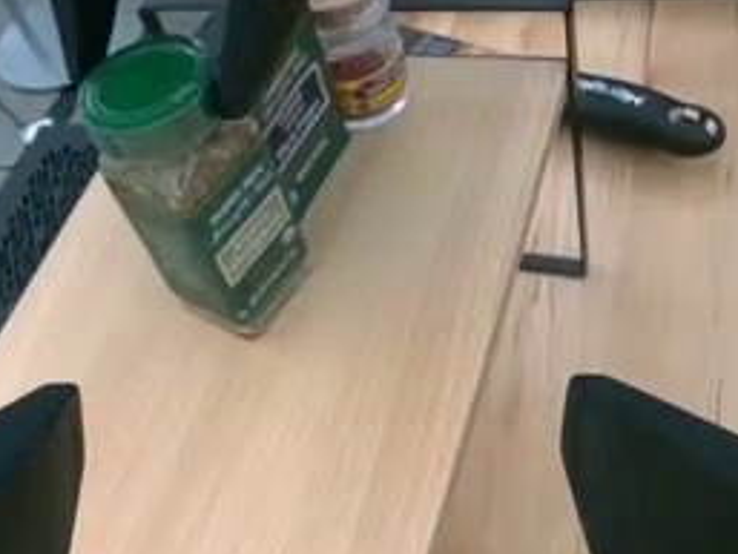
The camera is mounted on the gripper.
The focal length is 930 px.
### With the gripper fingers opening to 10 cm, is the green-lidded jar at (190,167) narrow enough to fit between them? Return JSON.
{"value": true}

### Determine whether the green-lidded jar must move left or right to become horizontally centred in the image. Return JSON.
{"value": "right"}

